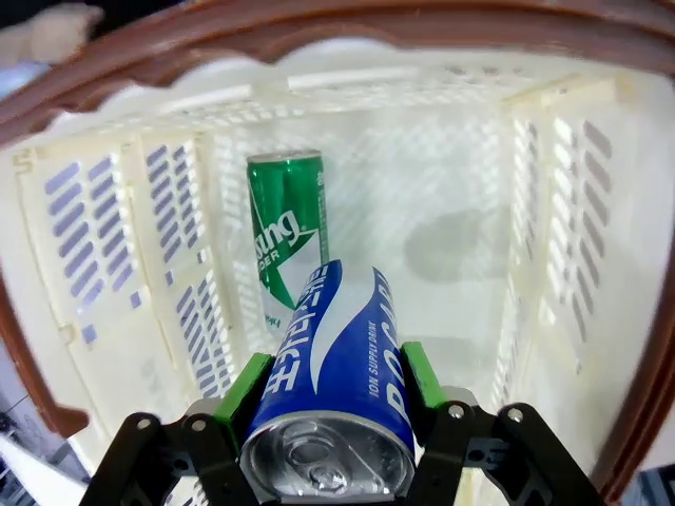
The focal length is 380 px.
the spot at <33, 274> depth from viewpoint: 139 mm.
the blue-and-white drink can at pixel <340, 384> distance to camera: 107 mm.
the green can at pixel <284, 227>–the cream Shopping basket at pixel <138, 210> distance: 95 mm.
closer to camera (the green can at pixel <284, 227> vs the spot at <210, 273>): The green can at pixel <284, 227>.
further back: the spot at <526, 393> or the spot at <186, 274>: The spot at <186, 274>.
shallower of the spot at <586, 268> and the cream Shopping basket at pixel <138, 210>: The spot at <586, 268>.
